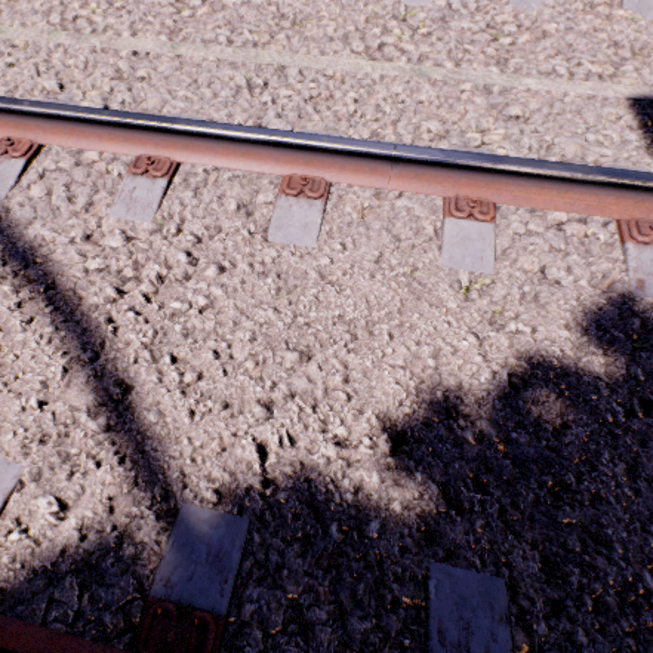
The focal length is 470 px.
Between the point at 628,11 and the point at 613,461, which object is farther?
the point at 628,11

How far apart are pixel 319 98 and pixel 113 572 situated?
256 centimetres

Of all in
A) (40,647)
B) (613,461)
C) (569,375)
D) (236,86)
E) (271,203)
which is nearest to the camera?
(40,647)

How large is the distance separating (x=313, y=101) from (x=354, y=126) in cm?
38

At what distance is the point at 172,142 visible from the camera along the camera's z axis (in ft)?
7.49

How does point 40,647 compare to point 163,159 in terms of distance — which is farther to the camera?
point 163,159

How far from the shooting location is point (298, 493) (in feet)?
5.27

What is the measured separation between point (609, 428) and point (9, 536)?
202 centimetres

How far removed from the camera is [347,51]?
3138mm

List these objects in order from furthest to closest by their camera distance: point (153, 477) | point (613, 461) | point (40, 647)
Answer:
point (613, 461), point (153, 477), point (40, 647)

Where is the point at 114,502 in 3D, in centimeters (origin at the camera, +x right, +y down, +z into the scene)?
(-69, 57, 156)

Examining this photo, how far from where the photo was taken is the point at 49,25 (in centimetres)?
325

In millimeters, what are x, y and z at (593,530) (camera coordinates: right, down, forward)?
(817, 621, 1606)

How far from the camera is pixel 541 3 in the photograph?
10.9 ft

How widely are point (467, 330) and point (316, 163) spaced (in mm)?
1059

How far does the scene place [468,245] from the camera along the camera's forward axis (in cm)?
213

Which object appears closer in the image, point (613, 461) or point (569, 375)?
point (613, 461)

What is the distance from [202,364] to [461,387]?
976 millimetres

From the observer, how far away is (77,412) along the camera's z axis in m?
1.70

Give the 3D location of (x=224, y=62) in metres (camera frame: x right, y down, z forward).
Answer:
(-0.70, -1.81, 3.04)

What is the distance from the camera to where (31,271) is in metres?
2.00

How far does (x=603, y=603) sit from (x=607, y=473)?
39cm

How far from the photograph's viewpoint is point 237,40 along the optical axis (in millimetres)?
3203
